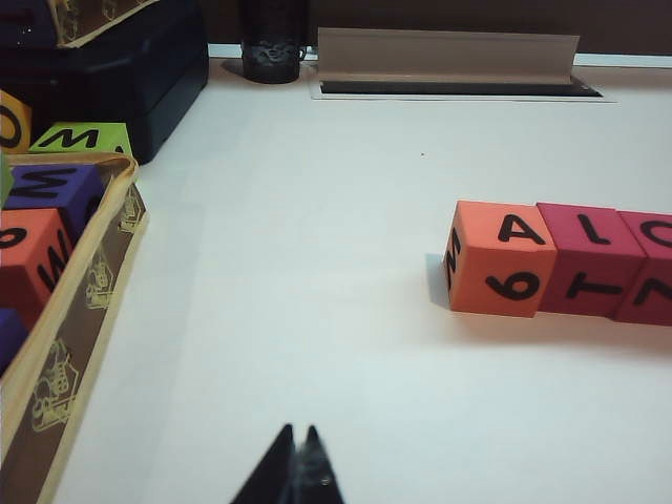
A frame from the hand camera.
[request] Is the separation between the surface at 580,282 and the camera under 600 mm? Answer in JSON.
[reply] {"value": true}
[request] How much is the distance from the surface at 434,225 to the surface at 201,127, in millimetres? Answer in JSON.
[reply] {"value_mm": 275}
[request] Estimate the distance between the camera and the surface at 634,229. Give it in millimetres. Answer in JSON.
[reply] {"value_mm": 289}
[request] Pick the farther one: the surface at 434,225 or the surface at 270,127. Answer in JSON.
[reply] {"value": "surface at 270,127"}
[request] Can you tell how far the surface at 278,162 is from the camera, in millimetres? Answer in JSON.
[reply] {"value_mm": 445}
